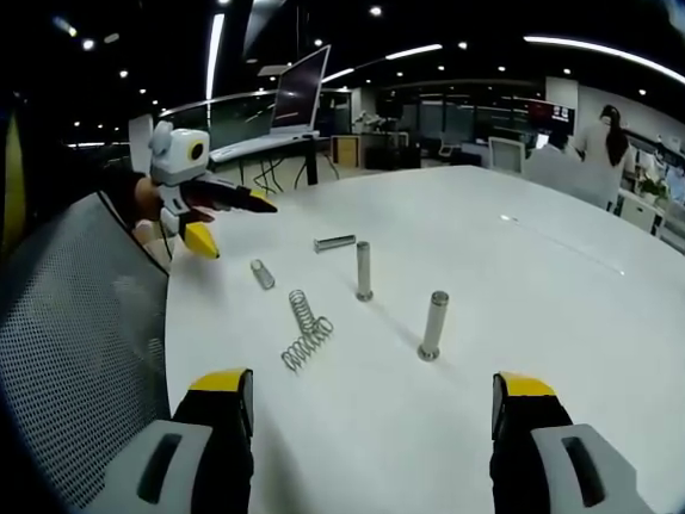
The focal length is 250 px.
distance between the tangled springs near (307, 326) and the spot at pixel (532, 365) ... 20.0 cm.
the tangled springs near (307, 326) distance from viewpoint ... 22.0 cm.
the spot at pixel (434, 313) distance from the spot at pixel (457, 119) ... 515.7 cm.
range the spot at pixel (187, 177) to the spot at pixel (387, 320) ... 30.0 cm.
